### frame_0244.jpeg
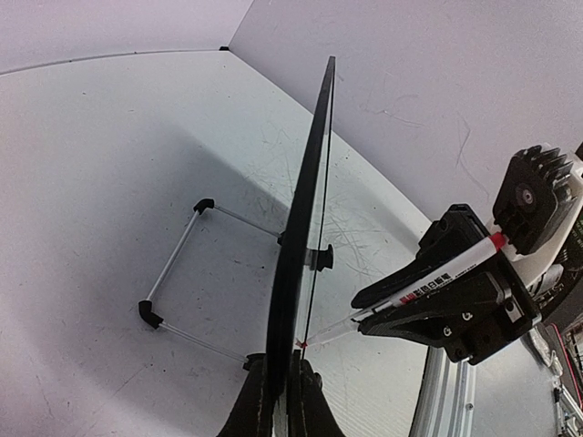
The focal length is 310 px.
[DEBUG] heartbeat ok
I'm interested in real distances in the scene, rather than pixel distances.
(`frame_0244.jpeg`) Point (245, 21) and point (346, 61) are 11.9 inches apart.
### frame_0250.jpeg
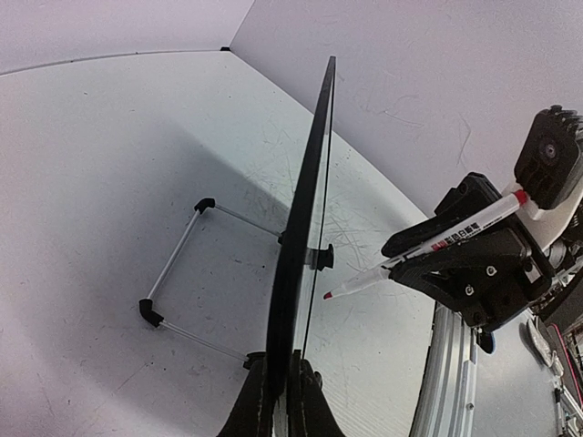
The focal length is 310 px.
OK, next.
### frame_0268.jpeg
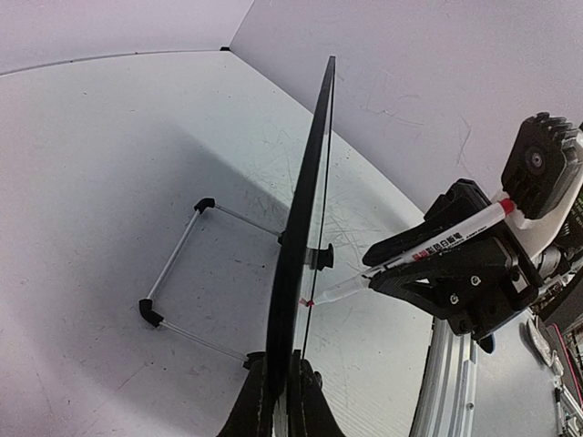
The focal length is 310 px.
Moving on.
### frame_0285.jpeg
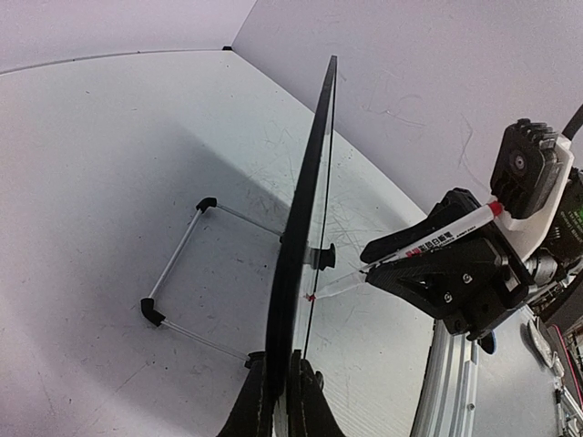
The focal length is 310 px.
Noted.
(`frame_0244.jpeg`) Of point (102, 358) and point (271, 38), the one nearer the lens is point (102, 358).
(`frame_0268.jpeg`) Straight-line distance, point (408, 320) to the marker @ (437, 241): 11.7 inches.
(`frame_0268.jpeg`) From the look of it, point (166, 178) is 13.6 inches from the camera.
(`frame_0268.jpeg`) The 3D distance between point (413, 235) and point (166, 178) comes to 11.1 inches.
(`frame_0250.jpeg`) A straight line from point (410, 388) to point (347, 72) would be 24.7 inches long.
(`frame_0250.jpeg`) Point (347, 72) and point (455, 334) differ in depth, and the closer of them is point (455, 334).
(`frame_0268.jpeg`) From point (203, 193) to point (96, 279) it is 6.6 inches.
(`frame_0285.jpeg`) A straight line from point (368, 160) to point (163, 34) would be 20.9 inches long.
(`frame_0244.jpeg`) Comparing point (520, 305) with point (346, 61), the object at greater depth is point (346, 61).
